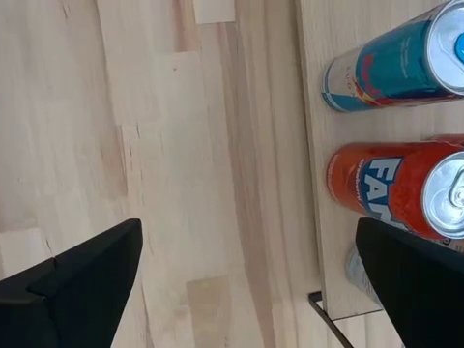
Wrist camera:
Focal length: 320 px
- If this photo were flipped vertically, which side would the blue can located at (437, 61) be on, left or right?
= right
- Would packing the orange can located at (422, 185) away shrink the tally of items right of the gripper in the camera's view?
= yes
